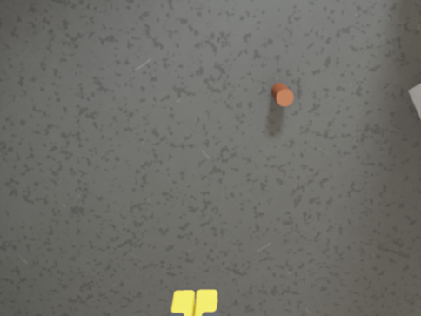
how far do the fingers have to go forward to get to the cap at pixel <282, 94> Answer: 10.2 in
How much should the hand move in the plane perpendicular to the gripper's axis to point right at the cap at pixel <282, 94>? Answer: 2.4 in right; 0.3 in up
